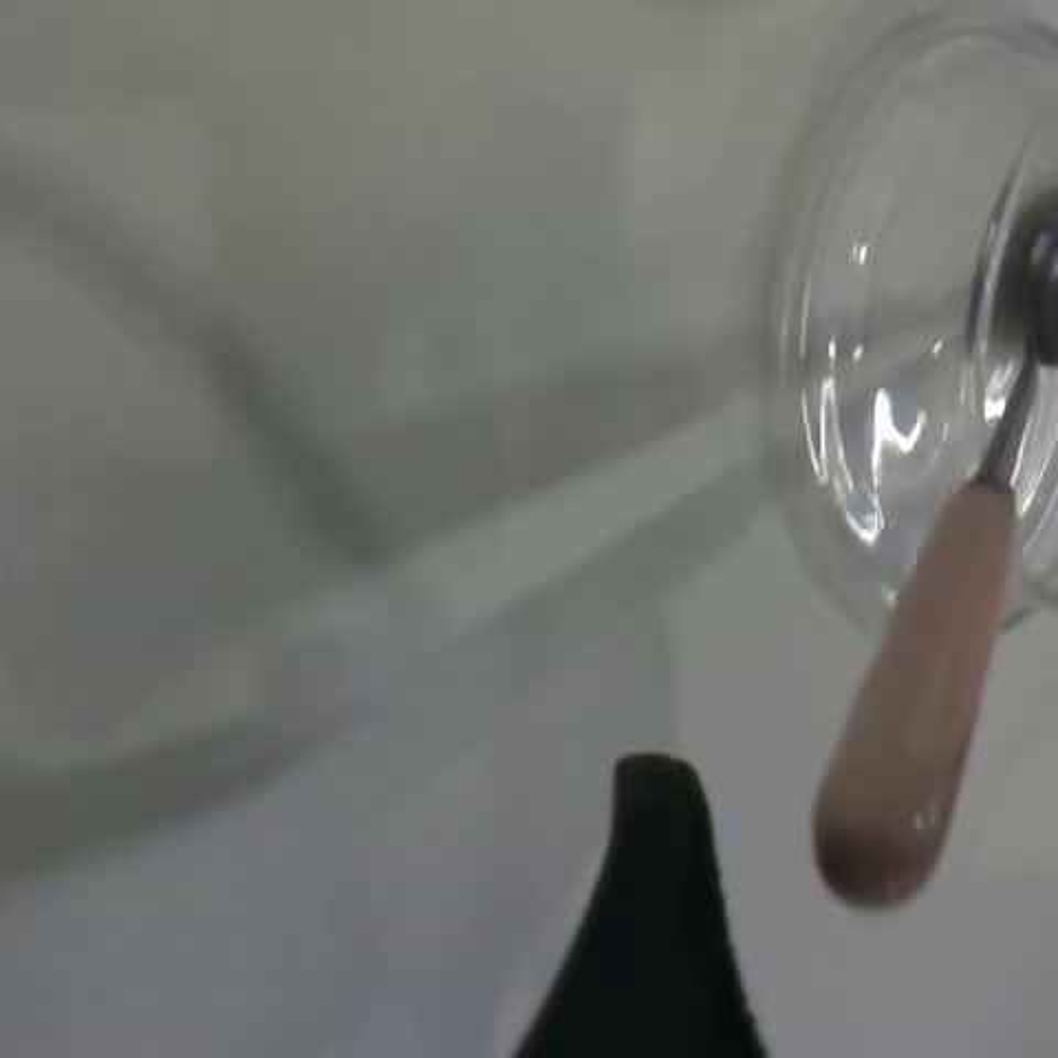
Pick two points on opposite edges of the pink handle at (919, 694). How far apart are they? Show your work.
Actual size ≈ 1.0 cm
Edge pixels: (867, 677), (975, 713)
Apparent size = √((975 - 867)² + (713 - 677)²) = 114 px
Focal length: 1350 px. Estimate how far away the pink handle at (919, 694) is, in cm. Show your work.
Distance = focal length · actual size / apparent size = 1350 · 1.0 / 114 = 11.8 cm
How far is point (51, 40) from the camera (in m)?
0.120
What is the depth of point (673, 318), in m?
0.177
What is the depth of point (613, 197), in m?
0.167
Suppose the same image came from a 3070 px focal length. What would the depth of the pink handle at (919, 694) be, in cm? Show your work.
Distance = focal length · actual size / apparent size = 3070 · 1.0 / 114 = 26.9 cm
